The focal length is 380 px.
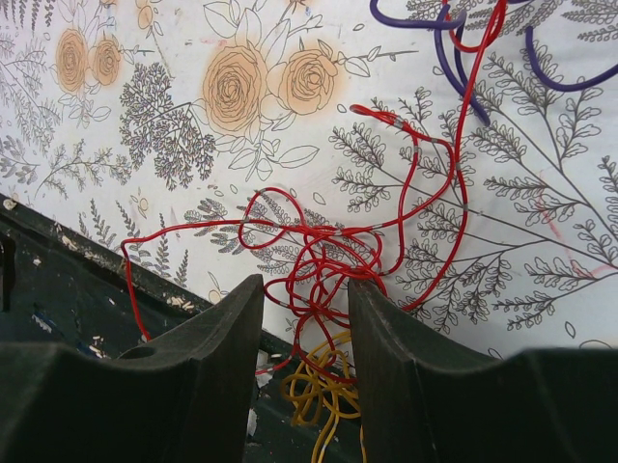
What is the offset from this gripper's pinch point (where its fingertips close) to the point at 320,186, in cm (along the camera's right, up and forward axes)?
(0.6, 3.9, 0.8)

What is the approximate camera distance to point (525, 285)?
12.1 cm

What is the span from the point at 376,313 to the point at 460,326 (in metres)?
0.049

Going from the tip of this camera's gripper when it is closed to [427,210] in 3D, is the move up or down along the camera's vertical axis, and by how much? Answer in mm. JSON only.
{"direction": "up", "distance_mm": 28}

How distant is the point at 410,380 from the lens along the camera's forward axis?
61 millimetres

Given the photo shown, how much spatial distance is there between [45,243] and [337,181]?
0.277 m

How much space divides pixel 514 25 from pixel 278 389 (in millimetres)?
176

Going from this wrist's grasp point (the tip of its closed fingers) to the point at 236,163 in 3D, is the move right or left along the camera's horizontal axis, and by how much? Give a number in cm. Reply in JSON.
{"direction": "left", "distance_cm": 3.3}

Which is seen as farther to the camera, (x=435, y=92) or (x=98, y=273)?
(x=98, y=273)

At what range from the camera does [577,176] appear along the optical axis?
0.362 ft

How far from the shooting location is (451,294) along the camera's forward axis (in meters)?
0.133

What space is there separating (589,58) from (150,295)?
23.9cm

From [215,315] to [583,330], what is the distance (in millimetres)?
109

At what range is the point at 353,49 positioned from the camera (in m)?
0.143

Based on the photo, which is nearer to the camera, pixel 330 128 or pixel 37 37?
pixel 330 128

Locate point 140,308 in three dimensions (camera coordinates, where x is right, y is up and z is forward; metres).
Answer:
(-0.109, -0.047, 0.243)

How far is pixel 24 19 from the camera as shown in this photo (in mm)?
273

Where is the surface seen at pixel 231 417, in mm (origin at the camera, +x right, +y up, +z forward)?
(-19, -44, 91)

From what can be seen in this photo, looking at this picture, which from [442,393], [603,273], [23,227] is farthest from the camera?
[23,227]

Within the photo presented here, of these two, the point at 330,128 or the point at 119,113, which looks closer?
the point at 330,128

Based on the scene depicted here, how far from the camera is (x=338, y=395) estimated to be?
16.5cm

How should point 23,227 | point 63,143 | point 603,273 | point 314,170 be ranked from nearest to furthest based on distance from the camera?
1. point 603,273
2. point 314,170
3. point 63,143
4. point 23,227

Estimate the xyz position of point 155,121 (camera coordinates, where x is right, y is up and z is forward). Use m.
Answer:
(-0.084, 0.063, 0.208)

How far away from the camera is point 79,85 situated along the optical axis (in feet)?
0.802

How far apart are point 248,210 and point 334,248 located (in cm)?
4.8

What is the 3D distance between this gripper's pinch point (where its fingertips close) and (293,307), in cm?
2.6

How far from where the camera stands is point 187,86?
0.629 ft
